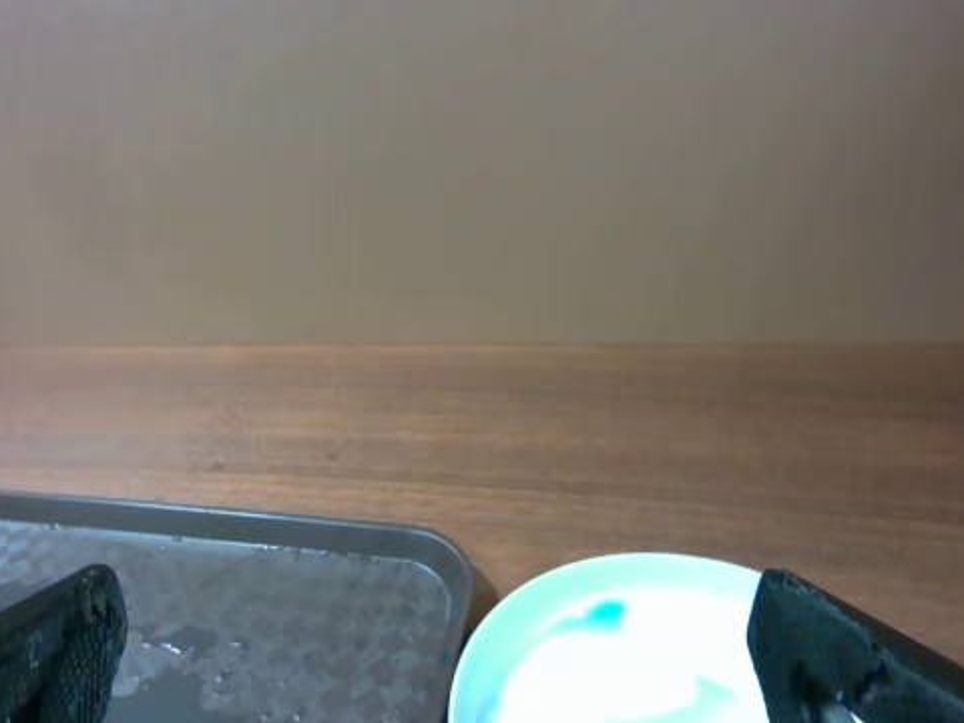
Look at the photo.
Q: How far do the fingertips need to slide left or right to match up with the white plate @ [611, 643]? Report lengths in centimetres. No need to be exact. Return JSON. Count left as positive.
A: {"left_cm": -8}
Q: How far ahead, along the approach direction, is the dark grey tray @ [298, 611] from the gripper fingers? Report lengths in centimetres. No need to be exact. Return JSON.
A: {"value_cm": 18}
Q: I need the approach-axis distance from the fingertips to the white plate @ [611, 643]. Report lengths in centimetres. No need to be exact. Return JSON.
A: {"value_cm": 15}
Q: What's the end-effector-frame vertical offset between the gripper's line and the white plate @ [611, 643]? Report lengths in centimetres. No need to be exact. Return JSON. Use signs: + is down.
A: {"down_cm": 17}
